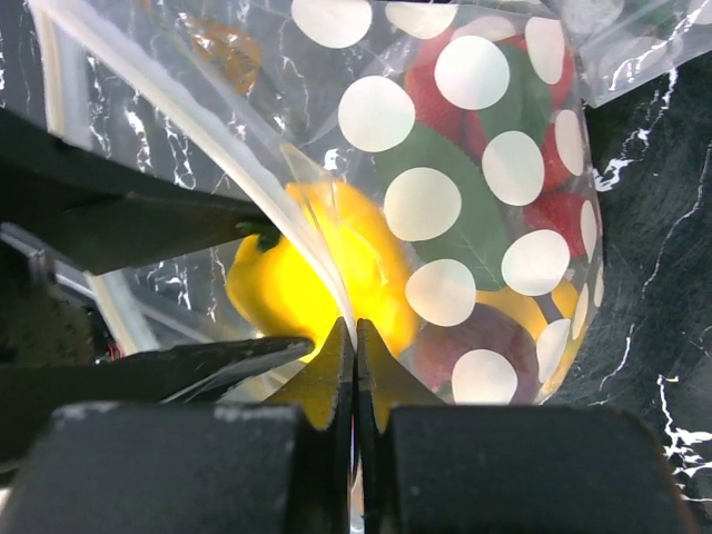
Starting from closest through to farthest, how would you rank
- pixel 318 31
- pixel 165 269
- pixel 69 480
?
pixel 69 480
pixel 318 31
pixel 165 269

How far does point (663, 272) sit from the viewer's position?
10.28 inches

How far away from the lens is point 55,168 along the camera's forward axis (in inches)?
4.71

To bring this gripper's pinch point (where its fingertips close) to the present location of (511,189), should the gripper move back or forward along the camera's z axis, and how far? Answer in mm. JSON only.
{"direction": "forward", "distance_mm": 24}

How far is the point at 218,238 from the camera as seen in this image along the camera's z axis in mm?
176

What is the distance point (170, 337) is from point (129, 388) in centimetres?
41.0

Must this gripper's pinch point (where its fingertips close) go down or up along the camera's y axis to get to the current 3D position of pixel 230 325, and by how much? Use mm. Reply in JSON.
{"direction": "down", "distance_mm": 35}

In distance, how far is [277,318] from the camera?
0.17 metres

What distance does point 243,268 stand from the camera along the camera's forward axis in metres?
0.18

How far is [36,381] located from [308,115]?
0.12 m

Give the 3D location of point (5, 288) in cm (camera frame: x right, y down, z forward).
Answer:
(-10.4, 0.5, 12.6)

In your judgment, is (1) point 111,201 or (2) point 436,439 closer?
(2) point 436,439

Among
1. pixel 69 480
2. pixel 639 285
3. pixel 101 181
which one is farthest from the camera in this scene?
pixel 639 285

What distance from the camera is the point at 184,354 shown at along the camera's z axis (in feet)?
0.42

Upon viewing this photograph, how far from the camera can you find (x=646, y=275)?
0.27m

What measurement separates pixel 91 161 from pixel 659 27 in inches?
10.55

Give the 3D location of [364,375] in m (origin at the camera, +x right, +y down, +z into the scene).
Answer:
(0.001, 0.023, 0.095)

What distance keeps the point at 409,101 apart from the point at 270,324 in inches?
4.03

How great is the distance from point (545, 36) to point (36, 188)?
0.20 meters

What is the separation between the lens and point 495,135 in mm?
169

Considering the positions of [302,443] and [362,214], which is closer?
[302,443]

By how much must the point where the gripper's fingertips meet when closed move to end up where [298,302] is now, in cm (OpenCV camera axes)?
(-2.2, -0.8, 1.9)

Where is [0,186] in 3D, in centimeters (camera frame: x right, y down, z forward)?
(-9.4, -2.2, 11.3)

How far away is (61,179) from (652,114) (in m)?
0.28

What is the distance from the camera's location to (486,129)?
0.17 m

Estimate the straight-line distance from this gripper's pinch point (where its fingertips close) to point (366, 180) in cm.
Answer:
5.6
